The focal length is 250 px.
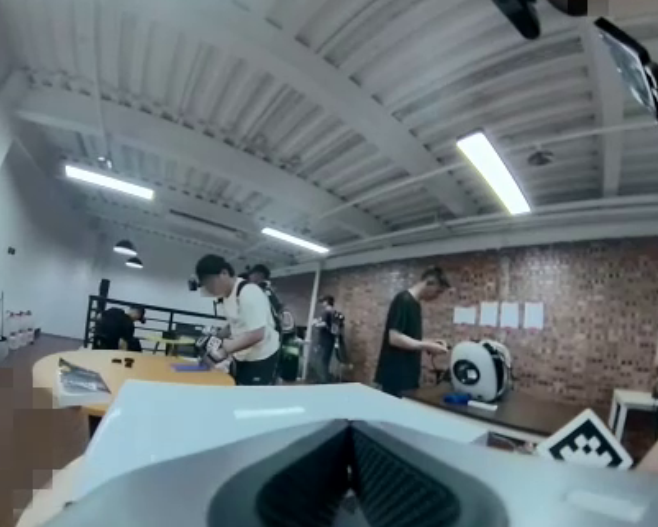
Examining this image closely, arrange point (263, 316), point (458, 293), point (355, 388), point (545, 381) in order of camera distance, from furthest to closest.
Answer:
1. point (458, 293)
2. point (545, 381)
3. point (263, 316)
4. point (355, 388)

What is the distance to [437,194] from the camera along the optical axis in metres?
2.503

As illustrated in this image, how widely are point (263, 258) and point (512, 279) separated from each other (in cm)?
467.2

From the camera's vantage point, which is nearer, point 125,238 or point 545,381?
point 545,381

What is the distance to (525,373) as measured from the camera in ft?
6.709

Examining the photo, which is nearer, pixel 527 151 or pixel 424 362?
pixel 527 151

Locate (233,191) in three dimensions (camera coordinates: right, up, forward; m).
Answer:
(-1.448, 1.124, 3.688)

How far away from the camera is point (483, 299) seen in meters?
2.721

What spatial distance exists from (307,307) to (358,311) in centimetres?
124.3

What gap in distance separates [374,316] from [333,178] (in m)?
2.264

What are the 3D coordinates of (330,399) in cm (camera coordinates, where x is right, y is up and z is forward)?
(0.1, -22.8, 37.7)

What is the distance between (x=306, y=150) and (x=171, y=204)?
2.654 metres

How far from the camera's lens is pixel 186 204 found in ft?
12.775

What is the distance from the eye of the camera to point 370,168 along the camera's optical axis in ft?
9.167

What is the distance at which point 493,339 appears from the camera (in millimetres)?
2469

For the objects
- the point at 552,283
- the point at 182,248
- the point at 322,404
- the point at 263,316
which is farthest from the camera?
the point at 182,248

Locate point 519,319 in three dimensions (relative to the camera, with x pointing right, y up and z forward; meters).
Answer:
(2.155, -0.575, 2.313)

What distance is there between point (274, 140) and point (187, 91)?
97.7 cm

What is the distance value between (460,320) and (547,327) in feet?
3.454

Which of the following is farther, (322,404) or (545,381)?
(545,381)

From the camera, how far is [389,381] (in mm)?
1501

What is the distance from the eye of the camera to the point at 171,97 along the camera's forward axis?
6.394ft

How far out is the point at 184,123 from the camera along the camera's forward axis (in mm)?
2313
